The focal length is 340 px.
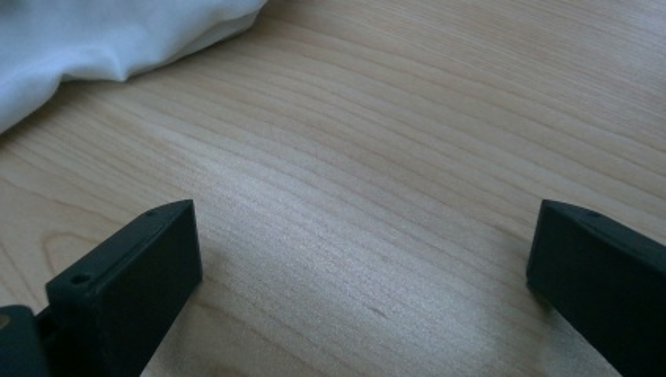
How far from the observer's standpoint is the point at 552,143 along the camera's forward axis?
0.116m

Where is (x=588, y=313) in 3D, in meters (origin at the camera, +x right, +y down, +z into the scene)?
(0.050, 0.025, 0.067)

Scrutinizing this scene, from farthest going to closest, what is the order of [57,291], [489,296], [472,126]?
[472,126] > [489,296] > [57,291]

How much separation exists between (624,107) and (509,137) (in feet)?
0.151

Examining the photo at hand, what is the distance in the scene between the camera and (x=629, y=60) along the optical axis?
0.133m

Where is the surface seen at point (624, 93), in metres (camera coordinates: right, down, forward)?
(0.108, -0.035, 0.125)

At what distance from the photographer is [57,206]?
108 mm

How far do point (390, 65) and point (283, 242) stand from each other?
0.081 m

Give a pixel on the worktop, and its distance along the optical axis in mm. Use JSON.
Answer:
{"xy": [377, 181], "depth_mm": 111}

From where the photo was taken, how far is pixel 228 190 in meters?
0.110

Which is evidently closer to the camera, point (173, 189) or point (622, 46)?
point (173, 189)

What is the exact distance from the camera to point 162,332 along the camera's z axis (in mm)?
68

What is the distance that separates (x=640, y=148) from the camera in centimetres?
11.5

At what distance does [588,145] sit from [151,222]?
13.4 centimetres

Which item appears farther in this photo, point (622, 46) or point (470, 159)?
point (622, 46)

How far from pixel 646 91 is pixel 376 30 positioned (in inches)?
4.09

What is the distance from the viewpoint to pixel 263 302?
0.310 feet

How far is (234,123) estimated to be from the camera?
122 mm
